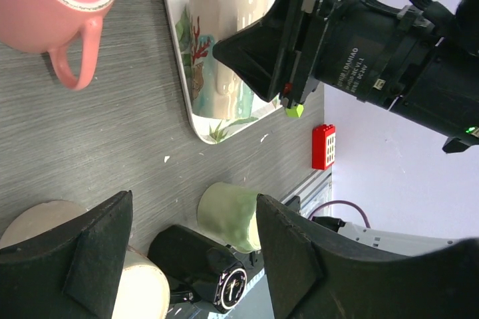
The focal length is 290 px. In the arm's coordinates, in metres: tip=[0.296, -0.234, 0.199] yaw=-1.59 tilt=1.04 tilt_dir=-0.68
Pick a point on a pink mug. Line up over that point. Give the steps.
Pink mug: at (36, 26)
Where the gripper would land: (57, 163)
Offset right in the picture ≈ -0.034 m
Offset up in the picture ≈ 0.101 m
Picture right, in the arm's axes = (cos(yaw), sin(yaw)) = (cos(-1.59), sin(-1.59)) = (-0.019, -1.000)
Picture up, in the arm's axes = (-sin(yaw), cos(yaw)) = (1.000, -0.019)
Move = offset right × picture right + offset up × picture up = -0.034 × (-0.019, -1.000) + 0.101 × (1.000, -0.019) = (0.102, 0.032) m
New position = tip + move = (0.296, -0.234) + (0.102, 0.032) = (0.398, -0.202) m
Length of the move = √(0.102² + 0.032²) = 0.107 m
Lined up before the move (within 0.02 m)? 0.107 ≥ 0.02, so no
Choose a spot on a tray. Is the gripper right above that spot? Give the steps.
Tray: at (215, 129)
Where the gripper would land: (57, 163)
Offset right in the picture ≈ 0.224 m
Offset up in the picture ≈ 0.028 m
Picture right, in the arm's axes = (cos(yaw), sin(yaw)) = (cos(-1.59), sin(-1.59)) = (-0.019, -1.000)
Picture up, in the arm's axes = (-sin(yaw), cos(yaw)) = (1.000, -0.019)
Move = offset right × picture right + offset up × picture up = 0.224 × (-0.019, -1.000) + 0.028 × (1.000, -0.019) = (0.024, -0.225) m
New position = tip + move = (0.296, -0.234) + (0.024, -0.225) = (0.320, -0.459) m
Length of the move = √(0.024² + (-0.225)²) = 0.226 m
Lined up (within 0.02 m)? 0.226 ≥ 0.02, so no
